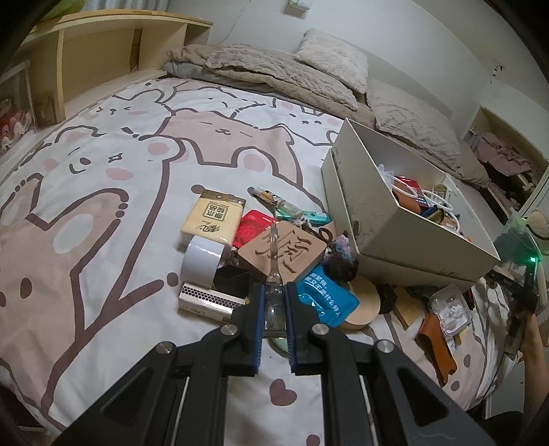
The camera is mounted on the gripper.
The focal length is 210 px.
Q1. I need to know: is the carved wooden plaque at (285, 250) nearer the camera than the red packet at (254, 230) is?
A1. yes

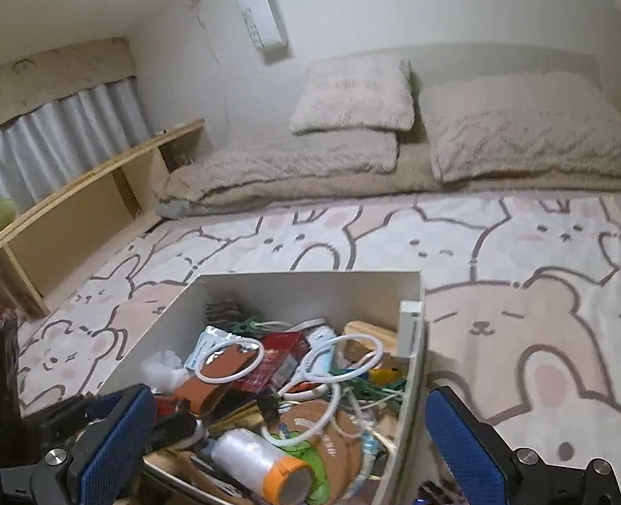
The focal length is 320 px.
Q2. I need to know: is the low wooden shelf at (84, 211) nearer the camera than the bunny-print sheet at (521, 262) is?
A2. no

